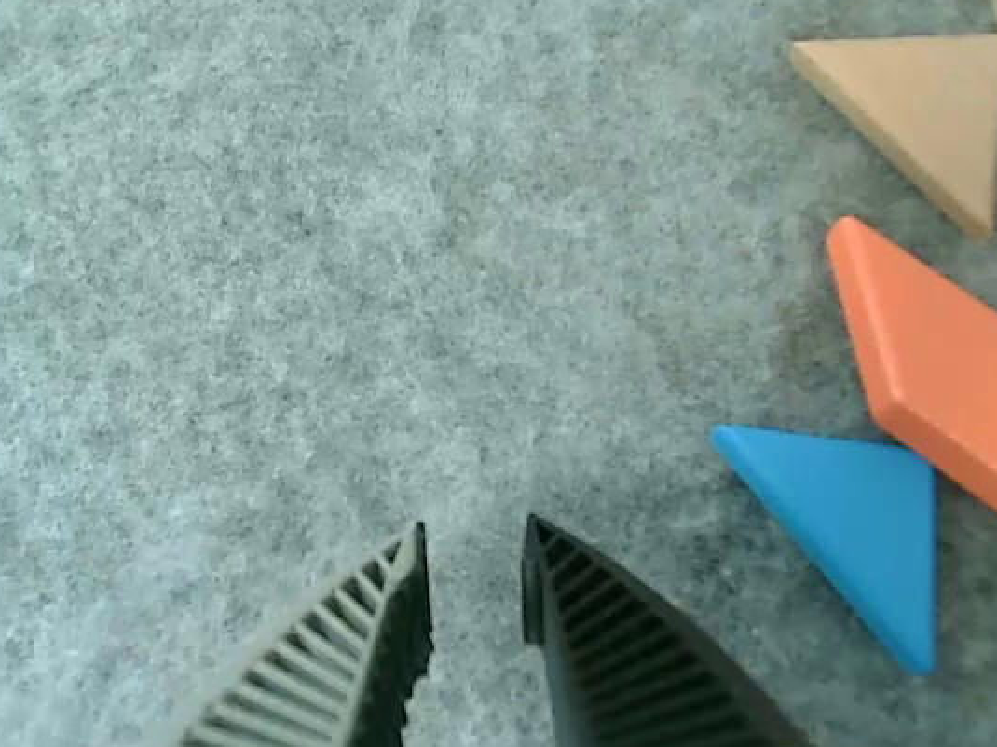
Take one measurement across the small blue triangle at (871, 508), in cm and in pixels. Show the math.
True size ≈ 2.2 cm
Opposite edges: (813, 558), (927, 462)
Apparent size = √((927 - 813)² + (558 - 462)²) = 149 px
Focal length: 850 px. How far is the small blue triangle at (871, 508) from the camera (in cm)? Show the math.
Depth = focal length · true size / apparent size = 850 · 2.2 / 149 = 12.6 cm
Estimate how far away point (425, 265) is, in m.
0.140
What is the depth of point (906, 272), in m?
0.122
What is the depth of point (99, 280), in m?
0.146
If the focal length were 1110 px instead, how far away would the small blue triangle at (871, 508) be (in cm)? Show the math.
Depth = focal length · true size / apparent size = 1110 · 2.2 / 149 = 16.4 cm
